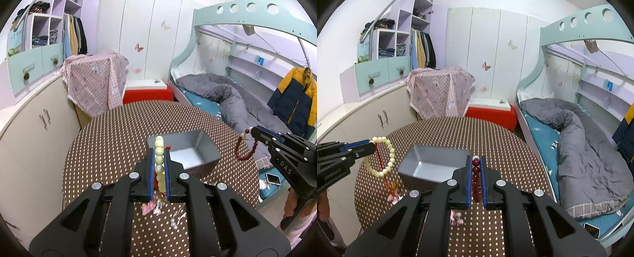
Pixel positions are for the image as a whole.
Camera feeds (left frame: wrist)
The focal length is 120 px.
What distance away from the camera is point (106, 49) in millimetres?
1338

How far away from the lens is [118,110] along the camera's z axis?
447 millimetres

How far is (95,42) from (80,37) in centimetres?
27.2

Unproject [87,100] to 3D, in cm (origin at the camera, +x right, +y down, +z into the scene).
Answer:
(-67.1, -20.3, 99.5)

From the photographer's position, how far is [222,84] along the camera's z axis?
3.635 ft

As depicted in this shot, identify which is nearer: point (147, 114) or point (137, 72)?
point (147, 114)

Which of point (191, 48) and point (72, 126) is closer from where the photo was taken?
point (72, 126)

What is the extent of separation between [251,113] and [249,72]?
920mm

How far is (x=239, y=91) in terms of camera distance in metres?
1.241

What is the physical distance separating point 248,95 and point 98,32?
2063 millimetres

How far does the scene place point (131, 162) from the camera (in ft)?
0.897

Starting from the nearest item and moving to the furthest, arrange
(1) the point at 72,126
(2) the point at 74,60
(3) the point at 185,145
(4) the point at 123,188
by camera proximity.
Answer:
1. (4) the point at 123,188
2. (3) the point at 185,145
3. (2) the point at 74,60
4. (1) the point at 72,126

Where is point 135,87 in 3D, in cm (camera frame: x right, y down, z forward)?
(-30.1, -44.2, 149.7)

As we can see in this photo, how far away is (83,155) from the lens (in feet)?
0.863

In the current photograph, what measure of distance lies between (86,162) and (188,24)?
6.475ft

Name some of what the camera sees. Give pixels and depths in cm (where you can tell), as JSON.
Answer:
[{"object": "grey box", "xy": [190, 156], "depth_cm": 30.0}, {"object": "red bracelet", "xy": [245, 146]}, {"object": "brown dotted cloth", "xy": [119, 142], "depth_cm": 32.0}, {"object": "pale green bead bracelet", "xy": [159, 158]}]

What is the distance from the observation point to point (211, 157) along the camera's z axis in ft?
0.841

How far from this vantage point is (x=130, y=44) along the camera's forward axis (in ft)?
4.547
